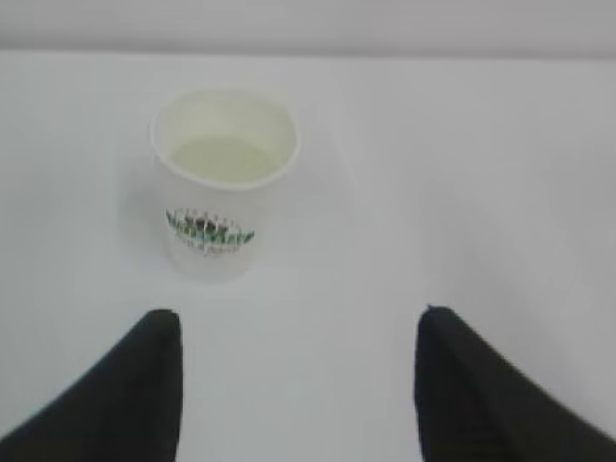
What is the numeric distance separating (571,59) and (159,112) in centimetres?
50.3

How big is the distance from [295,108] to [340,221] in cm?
13.2

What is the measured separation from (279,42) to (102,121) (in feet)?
0.713

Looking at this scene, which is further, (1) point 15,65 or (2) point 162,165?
(1) point 15,65

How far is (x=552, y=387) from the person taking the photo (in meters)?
0.431

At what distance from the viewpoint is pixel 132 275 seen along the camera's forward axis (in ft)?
1.406

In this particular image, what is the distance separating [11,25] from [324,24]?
29.7 centimetres

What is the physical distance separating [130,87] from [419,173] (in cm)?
25.7

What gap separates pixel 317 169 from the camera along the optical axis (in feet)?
1.712

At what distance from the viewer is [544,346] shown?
0.450 meters

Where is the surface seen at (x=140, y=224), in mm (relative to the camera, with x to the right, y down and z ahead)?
(-119, -5, 456)

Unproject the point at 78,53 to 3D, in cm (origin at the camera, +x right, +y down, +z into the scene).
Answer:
(-20.5, -15.8, 56.4)

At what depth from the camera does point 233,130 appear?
0.407 metres

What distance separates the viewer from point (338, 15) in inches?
24.93

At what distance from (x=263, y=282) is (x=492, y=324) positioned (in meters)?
0.159

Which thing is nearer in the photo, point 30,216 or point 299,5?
point 30,216

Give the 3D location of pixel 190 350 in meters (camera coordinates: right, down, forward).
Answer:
(-0.072, 0.073, 0.402)

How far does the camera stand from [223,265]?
1.356 ft

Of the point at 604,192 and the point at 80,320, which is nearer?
the point at 80,320

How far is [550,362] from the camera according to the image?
1.453 feet

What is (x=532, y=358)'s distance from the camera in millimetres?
443
